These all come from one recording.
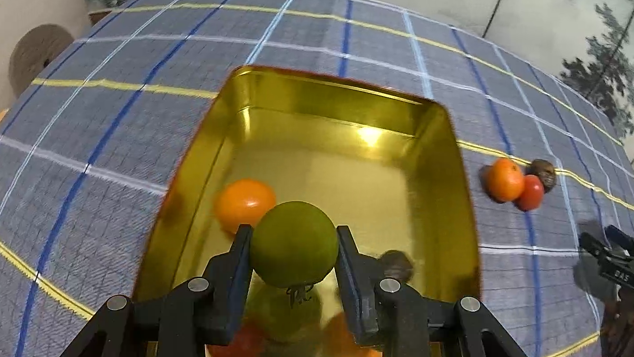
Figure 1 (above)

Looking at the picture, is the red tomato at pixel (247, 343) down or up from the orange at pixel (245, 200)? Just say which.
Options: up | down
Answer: down
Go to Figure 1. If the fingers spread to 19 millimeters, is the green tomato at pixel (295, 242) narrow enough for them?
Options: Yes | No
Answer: No
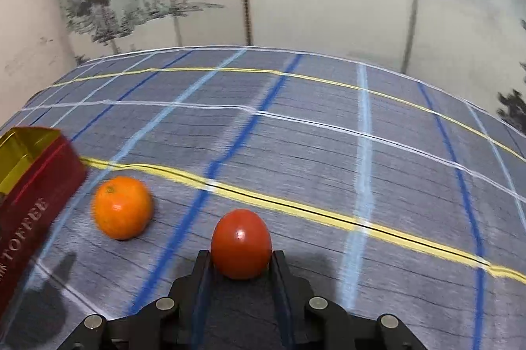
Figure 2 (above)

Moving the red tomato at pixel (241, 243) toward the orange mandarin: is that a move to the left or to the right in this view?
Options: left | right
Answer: left
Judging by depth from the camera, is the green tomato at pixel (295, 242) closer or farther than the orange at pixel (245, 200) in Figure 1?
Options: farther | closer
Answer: closer
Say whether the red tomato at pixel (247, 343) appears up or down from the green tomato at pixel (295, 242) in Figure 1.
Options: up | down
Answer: down
